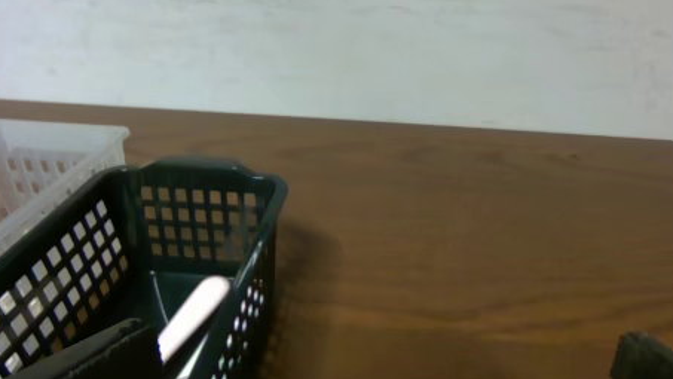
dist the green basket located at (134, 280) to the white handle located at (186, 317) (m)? I'd say 0.061 meters.
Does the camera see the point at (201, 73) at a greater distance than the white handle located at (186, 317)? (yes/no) Yes.
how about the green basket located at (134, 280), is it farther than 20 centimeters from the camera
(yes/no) Yes.
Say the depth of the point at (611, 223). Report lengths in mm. Looks like 421 millimeters.
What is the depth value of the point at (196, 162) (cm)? 33.4 centimeters, roughly.
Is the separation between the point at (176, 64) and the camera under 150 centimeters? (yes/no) Yes.
